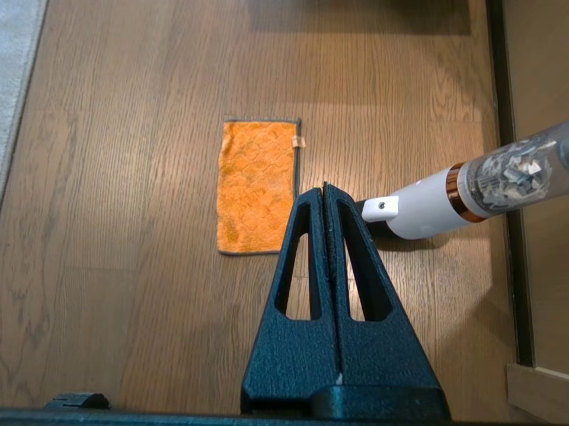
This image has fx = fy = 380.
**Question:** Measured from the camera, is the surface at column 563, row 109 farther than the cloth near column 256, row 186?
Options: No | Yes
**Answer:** No

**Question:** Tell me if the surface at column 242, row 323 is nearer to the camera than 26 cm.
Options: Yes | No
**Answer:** No

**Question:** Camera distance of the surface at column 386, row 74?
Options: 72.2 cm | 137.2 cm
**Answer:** 72.2 cm

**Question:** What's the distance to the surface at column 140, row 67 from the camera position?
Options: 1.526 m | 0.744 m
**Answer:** 0.744 m

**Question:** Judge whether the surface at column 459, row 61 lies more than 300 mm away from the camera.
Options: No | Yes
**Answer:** Yes

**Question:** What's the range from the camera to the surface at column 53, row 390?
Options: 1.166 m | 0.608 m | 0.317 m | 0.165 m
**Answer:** 0.608 m

